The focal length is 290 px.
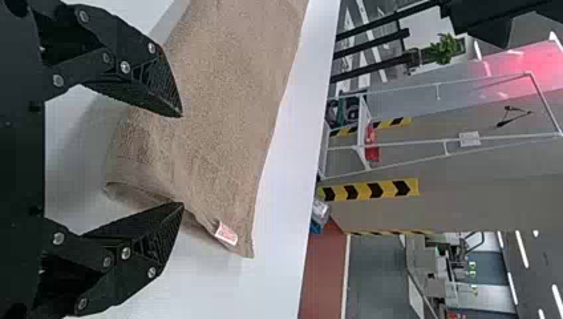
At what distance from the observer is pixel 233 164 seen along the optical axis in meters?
0.303

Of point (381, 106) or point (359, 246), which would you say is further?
point (359, 246)

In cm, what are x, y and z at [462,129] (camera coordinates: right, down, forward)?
(130.5, -21.2, 211.2)

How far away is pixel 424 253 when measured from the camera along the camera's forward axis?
609.6 cm

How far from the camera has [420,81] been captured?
8.557ft

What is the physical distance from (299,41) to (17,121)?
0.485 meters

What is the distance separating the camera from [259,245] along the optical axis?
1.099ft

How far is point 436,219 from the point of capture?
2.316m

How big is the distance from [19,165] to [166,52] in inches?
7.27

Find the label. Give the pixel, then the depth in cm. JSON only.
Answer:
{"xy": [226, 233], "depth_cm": 26.7}

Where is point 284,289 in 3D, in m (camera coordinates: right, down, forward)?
(-0.001, 0.167, 0.366)

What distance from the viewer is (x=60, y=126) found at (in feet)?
0.577

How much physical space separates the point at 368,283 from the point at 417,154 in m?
1.998

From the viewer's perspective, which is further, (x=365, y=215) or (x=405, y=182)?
(x=365, y=215)

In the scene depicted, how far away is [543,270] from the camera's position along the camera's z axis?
6957mm

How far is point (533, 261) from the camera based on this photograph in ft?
24.837

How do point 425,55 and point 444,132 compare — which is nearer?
point 444,132

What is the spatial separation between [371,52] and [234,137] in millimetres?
5869
